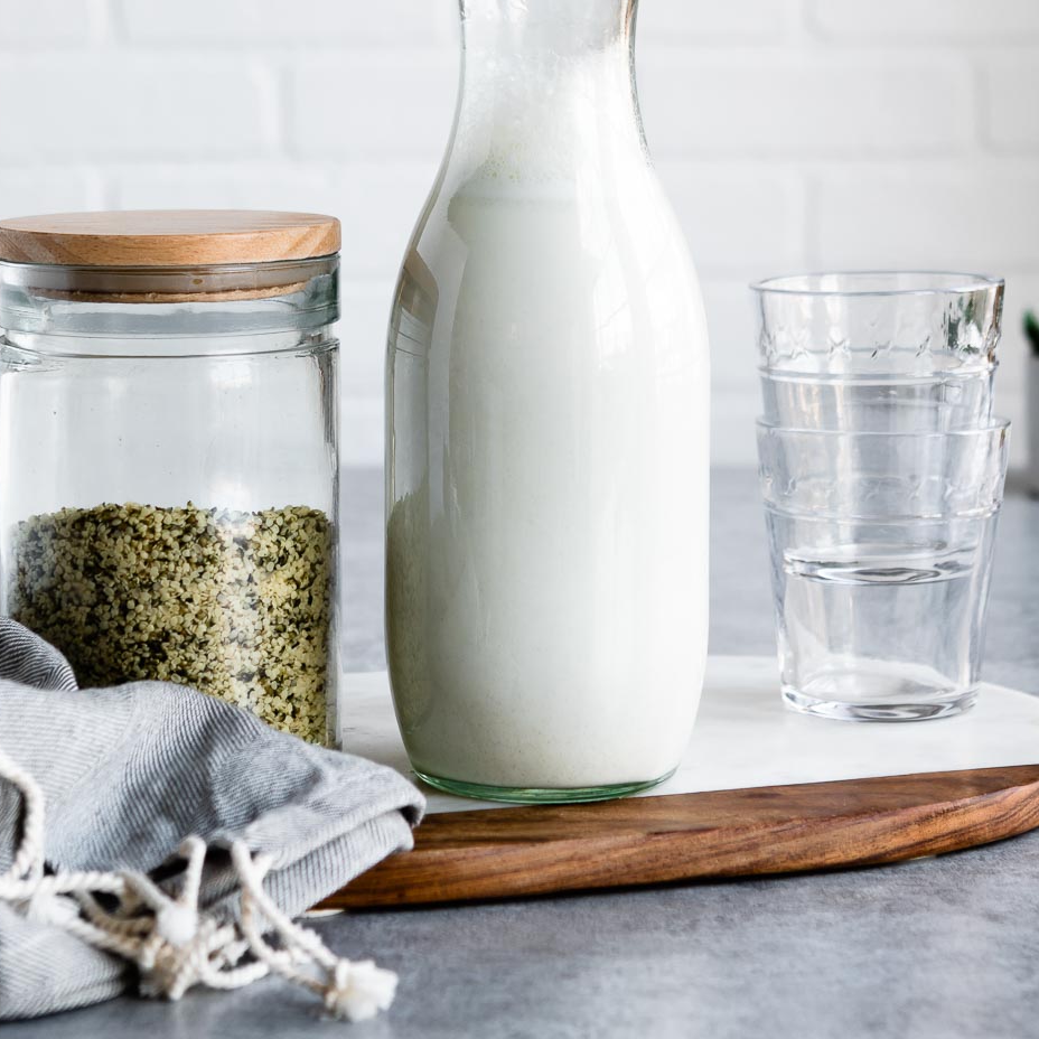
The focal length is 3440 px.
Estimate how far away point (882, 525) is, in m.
0.984
